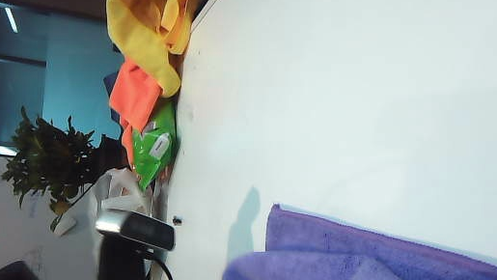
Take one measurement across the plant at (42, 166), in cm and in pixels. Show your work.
Real size ≈ 19.0 cm
Opposite edges: (19, 198), (72, 126)
Size in pixels = √((72 - 19)² + (198 - 126)²) = 89 px
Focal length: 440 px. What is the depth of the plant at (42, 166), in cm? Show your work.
Depth = focal length · real size / size in pixels = 440 · 19.0 / 89 = 93.9 cm
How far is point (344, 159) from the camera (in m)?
0.28
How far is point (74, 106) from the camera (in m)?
3.40
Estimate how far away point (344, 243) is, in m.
0.27
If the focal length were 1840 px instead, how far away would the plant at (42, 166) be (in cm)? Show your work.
Depth = focal length · real size / size in pixels = 1840 · 19.0 / 89 = 392.8 cm
